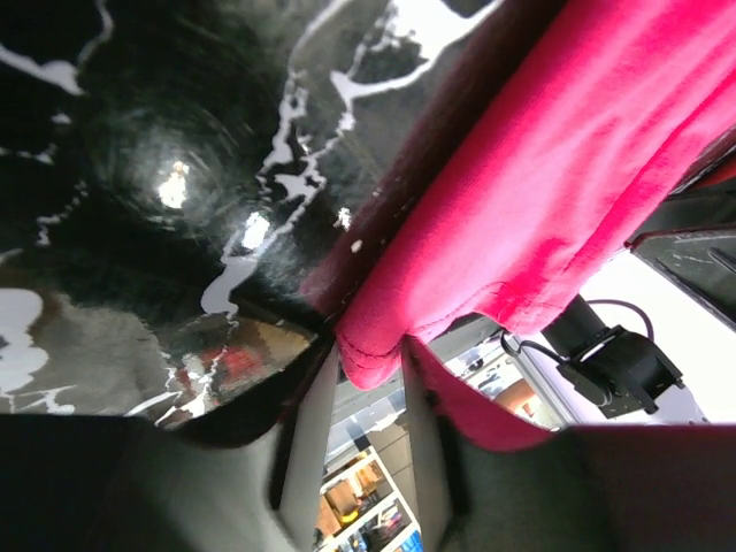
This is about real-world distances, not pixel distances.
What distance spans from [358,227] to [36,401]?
0.067m

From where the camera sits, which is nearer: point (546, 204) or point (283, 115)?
point (283, 115)

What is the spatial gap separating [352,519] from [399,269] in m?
3.719

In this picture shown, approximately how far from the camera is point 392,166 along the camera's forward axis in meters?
0.081

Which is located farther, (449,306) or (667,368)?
(667,368)

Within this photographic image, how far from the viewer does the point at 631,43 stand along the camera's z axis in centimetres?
7.5

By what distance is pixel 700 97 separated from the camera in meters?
0.115

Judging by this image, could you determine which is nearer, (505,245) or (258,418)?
(258,418)

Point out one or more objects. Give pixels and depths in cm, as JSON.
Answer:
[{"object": "hot pink soft cloth t-shirt", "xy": [553, 171], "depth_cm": 11.1}]

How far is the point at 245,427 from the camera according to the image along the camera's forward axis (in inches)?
2.68

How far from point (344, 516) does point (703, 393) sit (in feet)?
10.532

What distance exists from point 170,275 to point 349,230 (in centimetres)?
3.6

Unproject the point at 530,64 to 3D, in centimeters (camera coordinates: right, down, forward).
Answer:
(2.7, -3.6, 7.4)

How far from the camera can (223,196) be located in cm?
6.1

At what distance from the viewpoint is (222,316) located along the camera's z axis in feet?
0.305

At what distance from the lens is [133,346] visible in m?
0.082

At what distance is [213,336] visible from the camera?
9.9 centimetres

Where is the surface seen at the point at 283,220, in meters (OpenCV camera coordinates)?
(-0.014, -0.010, 0.075)
